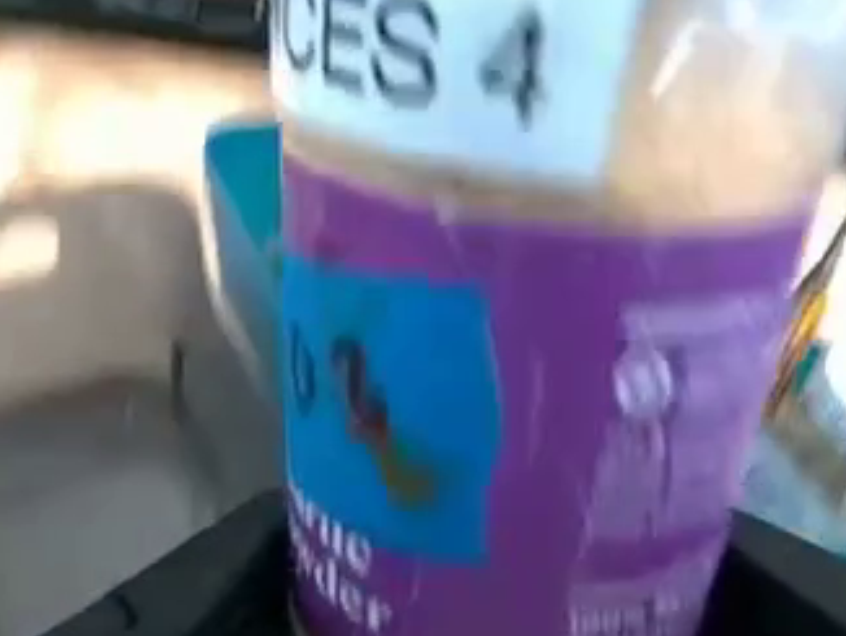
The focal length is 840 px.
Distance from the end of the fingers to the purple label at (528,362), please. (in centimetres)
My estimate: 5.0cm.
From the gripper's perspective, how far above or below its aim is the jar? (in centimetres)
Jog 5.5cm up.
Along the viewing direction, how far away is the jar? (in centimetres)
I'd estimate 5.5cm.
